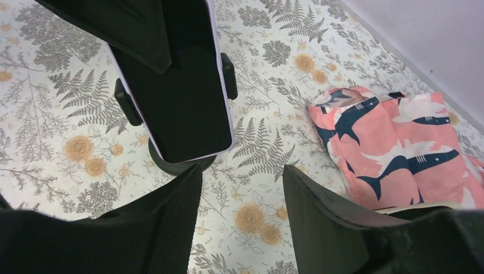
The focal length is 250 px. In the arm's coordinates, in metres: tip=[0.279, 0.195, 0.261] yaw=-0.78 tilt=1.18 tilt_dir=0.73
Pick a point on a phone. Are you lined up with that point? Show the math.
Phone: at (182, 86)
Going straight down, the gripper lands at: (222, 199)
Gap right in the image ≈ -0.044 m
Gap up in the image ≈ 0.072 m
Image right, in the arm's axes = (cos(yaw), sin(yaw)) = (cos(-0.78), sin(-0.78)) = (0.711, -0.703)
Image up, in the arm's axes = (-sin(yaw), cos(yaw)) = (0.703, 0.711)
Move = gap right * image right + gap up * image up = -0.044 * (0.711, -0.703) + 0.072 * (0.703, 0.711) = (0.019, 0.082) m
New position = tip + move = (0.279, 0.195) + (0.019, 0.082) = (0.298, 0.277) m
Distance to move = sqrt(0.019^2 + 0.082^2) = 0.084 m
Lined up (within 0.02 m)? 0.084 >= 0.02, so no
